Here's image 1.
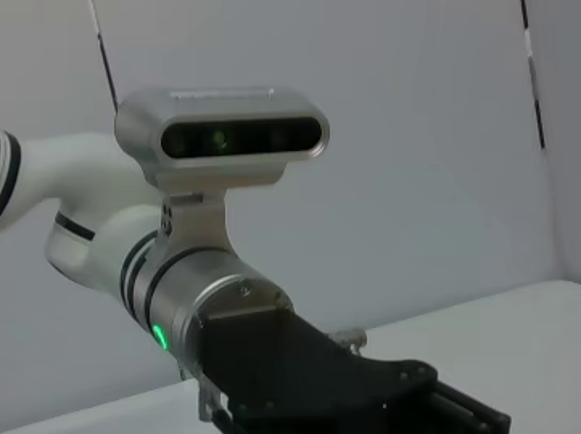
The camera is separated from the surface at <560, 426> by 65.9 cm.
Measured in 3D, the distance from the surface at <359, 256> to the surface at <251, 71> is 20.8 cm.
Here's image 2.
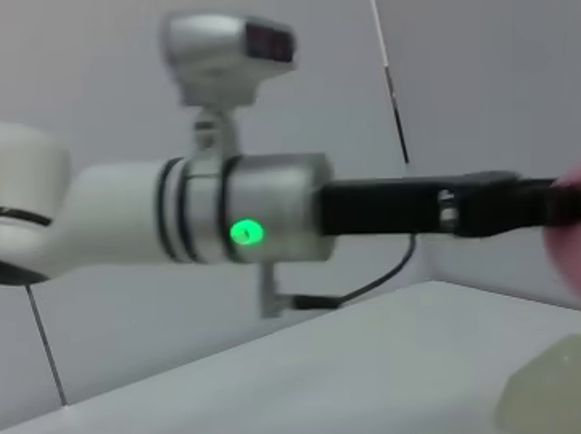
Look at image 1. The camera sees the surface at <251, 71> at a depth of 89.7 cm.
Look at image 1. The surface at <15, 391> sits 88.1 cm from the camera.
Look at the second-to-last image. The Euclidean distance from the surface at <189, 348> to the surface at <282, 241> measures 48.7 cm.
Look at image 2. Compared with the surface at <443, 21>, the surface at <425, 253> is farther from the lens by 15.4 cm.
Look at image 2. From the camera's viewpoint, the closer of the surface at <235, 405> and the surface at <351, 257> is the surface at <235, 405>.
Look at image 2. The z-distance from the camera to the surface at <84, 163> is 89.2 cm.
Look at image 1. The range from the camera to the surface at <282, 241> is 93.1 cm.
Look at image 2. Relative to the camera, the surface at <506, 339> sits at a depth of 80.3 cm.
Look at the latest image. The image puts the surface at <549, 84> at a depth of 79.4 cm.
